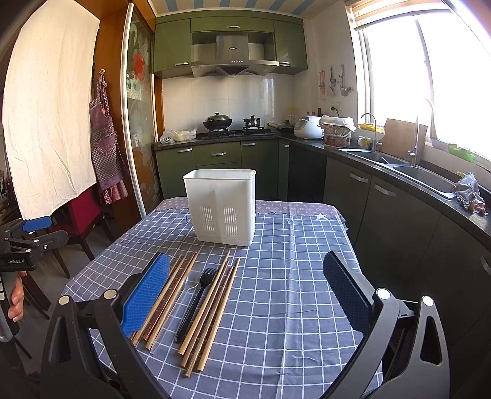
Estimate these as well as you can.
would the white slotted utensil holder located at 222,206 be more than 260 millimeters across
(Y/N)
N.
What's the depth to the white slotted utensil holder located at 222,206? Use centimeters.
The white slotted utensil holder located at 222,206 is at a depth of 37.5 centimeters.
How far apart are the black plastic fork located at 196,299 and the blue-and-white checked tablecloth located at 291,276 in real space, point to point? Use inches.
distance from the black plastic fork located at 196,299 to the blue-and-white checked tablecloth located at 291,276 is roughly 6.9 inches
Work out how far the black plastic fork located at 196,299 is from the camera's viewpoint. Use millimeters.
Along the camera's viewing axis, the black plastic fork located at 196,299 is 281 millimeters out.
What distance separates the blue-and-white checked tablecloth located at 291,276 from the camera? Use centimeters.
Along the camera's viewing axis, the blue-and-white checked tablecloth located at 291,276 is 32.2 centimeters out.
